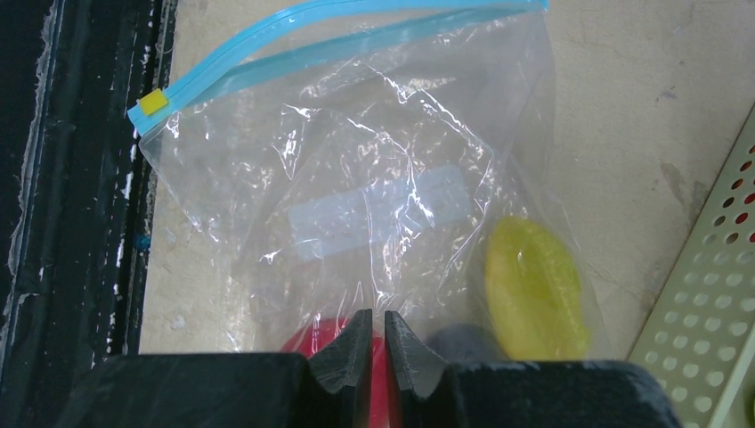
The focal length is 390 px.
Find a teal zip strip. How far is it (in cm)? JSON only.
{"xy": [295, 18], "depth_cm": 20.1}
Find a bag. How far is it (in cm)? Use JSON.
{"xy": [347, 143], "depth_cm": 27.4}
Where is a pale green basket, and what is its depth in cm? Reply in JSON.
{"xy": [695, 342], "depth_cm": 22.3}
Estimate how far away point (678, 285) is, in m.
0.260
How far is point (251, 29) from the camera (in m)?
0.195
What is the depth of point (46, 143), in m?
0.256
